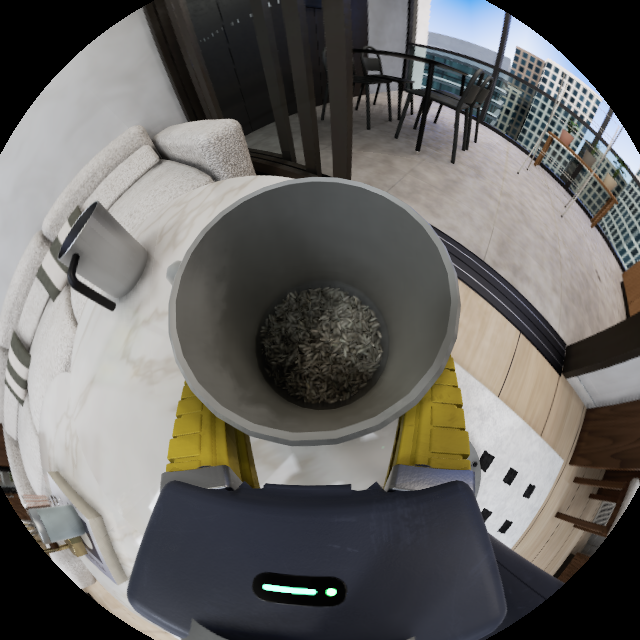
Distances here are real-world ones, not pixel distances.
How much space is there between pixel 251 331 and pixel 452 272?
0.134 m

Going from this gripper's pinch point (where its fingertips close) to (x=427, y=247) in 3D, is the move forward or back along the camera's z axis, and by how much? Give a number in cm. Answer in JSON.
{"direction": "back", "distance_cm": 6.8}

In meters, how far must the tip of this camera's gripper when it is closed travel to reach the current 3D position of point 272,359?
0.038

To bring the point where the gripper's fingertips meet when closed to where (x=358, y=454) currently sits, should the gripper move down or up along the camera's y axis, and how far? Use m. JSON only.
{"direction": "down", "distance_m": 0.085}

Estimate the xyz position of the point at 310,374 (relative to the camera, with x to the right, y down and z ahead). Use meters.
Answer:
(-0.007, 0.040, 0.155)

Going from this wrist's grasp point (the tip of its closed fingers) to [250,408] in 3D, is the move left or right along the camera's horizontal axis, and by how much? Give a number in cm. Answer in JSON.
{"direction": "left", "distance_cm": 2.5}

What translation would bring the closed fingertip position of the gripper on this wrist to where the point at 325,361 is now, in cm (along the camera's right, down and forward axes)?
(0.4, 0.7, 1.6)

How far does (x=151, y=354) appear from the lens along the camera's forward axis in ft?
0.629

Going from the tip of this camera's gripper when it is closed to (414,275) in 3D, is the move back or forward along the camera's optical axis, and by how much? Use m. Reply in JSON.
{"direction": "back", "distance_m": 0.049}

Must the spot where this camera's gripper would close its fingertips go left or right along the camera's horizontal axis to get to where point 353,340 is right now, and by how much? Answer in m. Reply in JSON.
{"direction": "right", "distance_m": 0.026}

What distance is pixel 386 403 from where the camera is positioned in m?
0.062

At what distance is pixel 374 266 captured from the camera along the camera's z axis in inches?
5.13

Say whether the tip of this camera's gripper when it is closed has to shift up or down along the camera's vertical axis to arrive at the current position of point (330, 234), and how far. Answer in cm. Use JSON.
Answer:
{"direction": "up", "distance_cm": 7.5}

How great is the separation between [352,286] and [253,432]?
5.53 inches

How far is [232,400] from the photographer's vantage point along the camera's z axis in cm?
6.8

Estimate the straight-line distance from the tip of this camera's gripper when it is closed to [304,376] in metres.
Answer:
0.025

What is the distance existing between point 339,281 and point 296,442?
0.460 ft

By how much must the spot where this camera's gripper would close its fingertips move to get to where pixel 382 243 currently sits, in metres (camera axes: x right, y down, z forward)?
(0.034, -0.065, -0.037)

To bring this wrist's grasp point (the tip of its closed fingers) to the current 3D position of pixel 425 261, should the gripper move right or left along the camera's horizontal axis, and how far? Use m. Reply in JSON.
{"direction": "right", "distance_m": 0.045}

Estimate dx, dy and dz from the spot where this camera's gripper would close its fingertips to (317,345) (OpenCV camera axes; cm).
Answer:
(-0.2, -0.5, 1.7)
